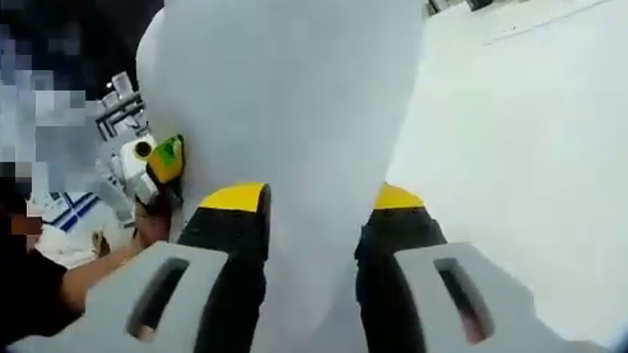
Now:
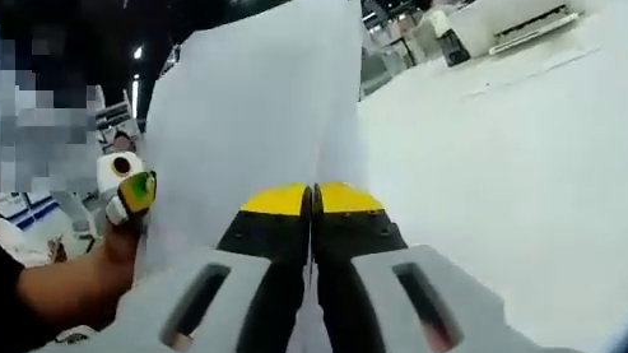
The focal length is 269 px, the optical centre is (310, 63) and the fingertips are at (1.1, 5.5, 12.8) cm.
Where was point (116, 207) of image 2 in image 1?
[146, 184]
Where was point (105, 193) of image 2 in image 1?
[131, 178]
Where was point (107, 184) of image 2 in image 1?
[133, 169]
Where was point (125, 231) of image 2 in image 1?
[155, 209]
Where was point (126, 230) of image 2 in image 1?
[156, 207]
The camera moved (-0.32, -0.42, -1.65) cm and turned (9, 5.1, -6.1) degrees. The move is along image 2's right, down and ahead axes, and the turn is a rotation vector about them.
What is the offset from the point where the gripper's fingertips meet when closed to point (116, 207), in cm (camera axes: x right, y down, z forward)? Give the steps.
In image 1: (146, 184)
Lens distortion: too large to triangulate
Depth by eye ~ 16.1 cm
Right of the camera ~ -16.7 cm
Down from the camera ~ 12.4 cm
Offset = (right, down, depth) - fingertips = (-16.7, 12.4, 16.1) - (1.1, 5.5, 12.8) = (-17.8, 6.9, 3.3) cm
Is that point where the fingertips would close? no
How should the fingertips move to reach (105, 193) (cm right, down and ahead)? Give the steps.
In image 1: (131, 178)
Lens distortion: too large to triangulate
Depth by eye ~ 19.2 cm
Right of the camera ~ -21.2 cm
Down from the camera ~ 13.4 cm
Offset = (right, down, depth) - fingertips = (-21.2, 13.4, 19.2) - (1.1, 5.5, 12.8) = (-22.3, 7.9, 6.4) cm
Is that point where the fingertips would close? no
